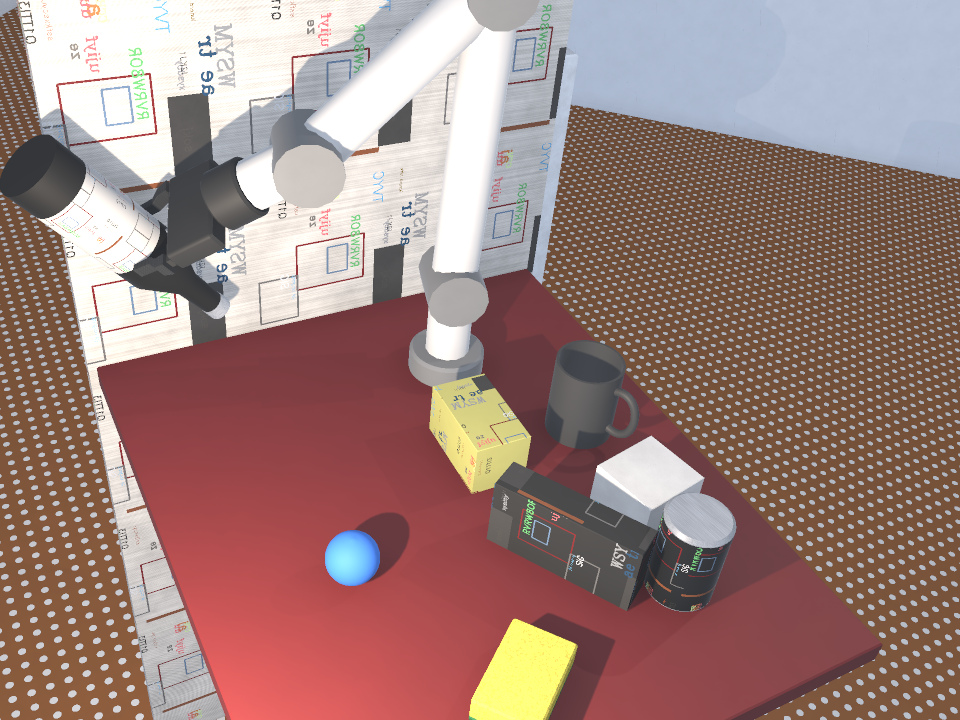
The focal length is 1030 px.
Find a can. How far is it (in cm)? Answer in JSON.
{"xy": [689, 551], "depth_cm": 101.8}
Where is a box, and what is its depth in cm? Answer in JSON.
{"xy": [477, 431], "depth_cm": 116.4}
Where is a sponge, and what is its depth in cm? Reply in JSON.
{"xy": [524, 675], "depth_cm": 96.3}
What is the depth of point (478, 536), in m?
1.133
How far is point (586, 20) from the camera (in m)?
3.839
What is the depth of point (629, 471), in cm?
113.1
